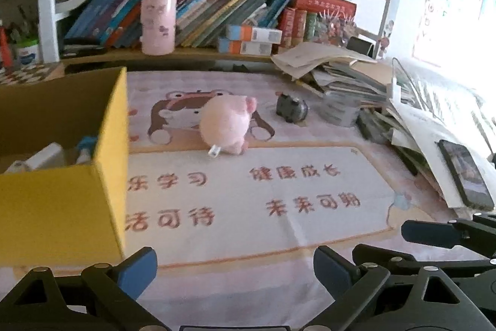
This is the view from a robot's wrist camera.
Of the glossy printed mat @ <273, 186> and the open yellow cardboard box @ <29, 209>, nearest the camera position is the open yellow cardboard box.
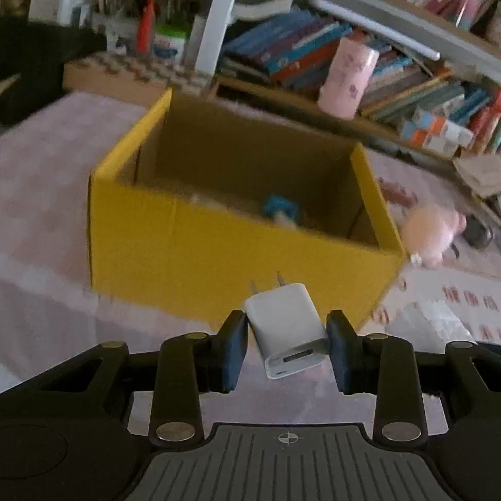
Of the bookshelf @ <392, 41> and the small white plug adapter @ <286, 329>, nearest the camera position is the small white plug adapter.
